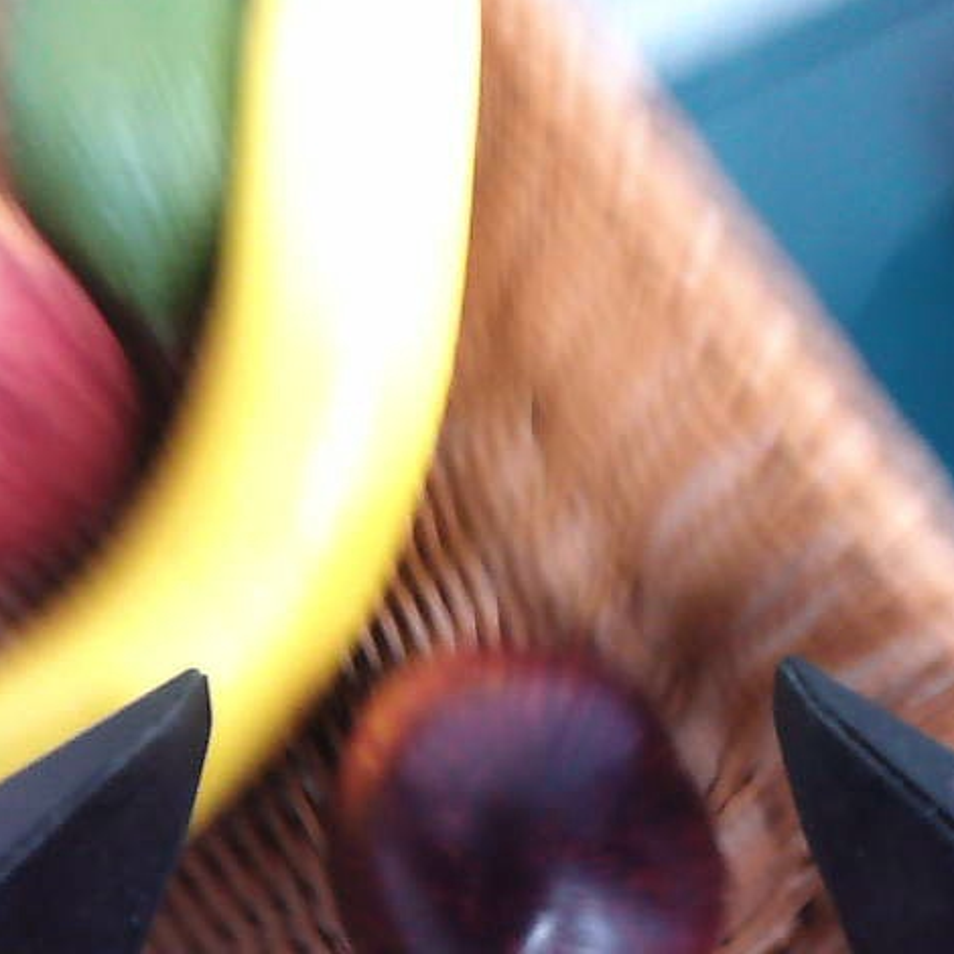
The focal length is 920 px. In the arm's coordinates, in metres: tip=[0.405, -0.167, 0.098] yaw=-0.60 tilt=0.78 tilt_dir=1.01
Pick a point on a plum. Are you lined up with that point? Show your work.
Plum: pixel (532, 812)
Going straight down, the gripper lands at: (506, 705)
Gap right in the picture: about 0.004 m
Gap up in the picture: about -0.014 m
Picture right, in the arm's axes = (cos(yaw), sin(yaw)) = (cos(-0.60), sin(-0.60)) = (0.825, -0.565)
Picture up, in the arm's axes = (-sin(yaw), cos(yaw)) = (0.565, 0.825)
Move = gap right * picture right + gap up * picture up = 0.004 * (0.825, -0.565) + (-0.014) * (0.565, 0.825) = (-0.005, -0.014) m
New position = tip + move = (0.405, -0.167) + (-0.005, -0.014) = (0.400, -0.181) m
Distance to move = sqrt((-0.005)^2 + (-0.014)^2) = 0.015 m
Lined up (within 0.02 m)? 0.015 < 0.02, so yes
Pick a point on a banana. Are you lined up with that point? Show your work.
Banana: pixel (311, 386)
Going straight down, the gripper lands at: (506, 705)
Gap right in the picture: about -0.031 m
Gap up in the picture: about 0.051 m
Picture right, in the arm's axes = (cos(yaw), sin(yaw)) = (cos(-0.60), sin(-0.60)) = (0.825, -0.565)
Picture up, in the arm's axes = (-sin(yaw), cos(yaw)) = (0.565, 0.825)
Move = gap right * picture right + gap up * picture up = -0.031 * (0.825, -0.565) + 0.051 * (0.565, 0.825) = (0.003, 0.060) m
New position = tip + move = (0.405, -0.167) + (0.003, 0.060) = (0.408, -0.107) m
Distance to move = sqrt(0.003^2 + 0.060^2) = 0.060 m
Lined up (within 0.02 m)? 0.060 >= 0.02, so no
